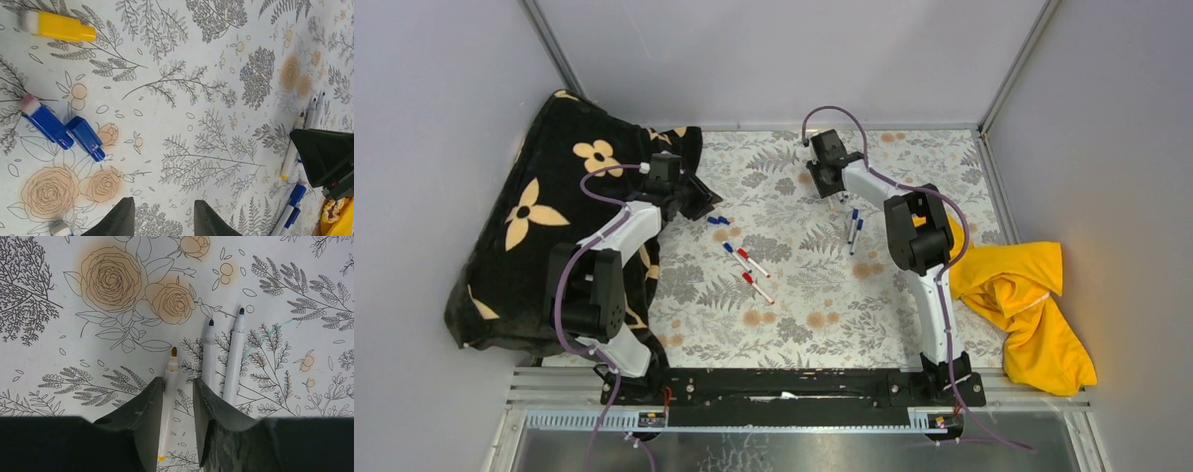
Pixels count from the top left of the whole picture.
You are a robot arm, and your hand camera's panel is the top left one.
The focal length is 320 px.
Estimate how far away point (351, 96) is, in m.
0.490
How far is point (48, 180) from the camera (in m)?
0.215
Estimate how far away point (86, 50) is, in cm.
20.5
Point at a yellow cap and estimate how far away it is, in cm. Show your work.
Position in the image: (56, 26)
Endpoints: (19, 19), (96, 36)
Size in the image = √((96 − 19)² + (36 − 19)²) = 79 px
Actual size ≈ 4.3 cm
Depth = focal length × actual size / size in the image = 320 × 4.3 / 79 = 17.4 cm
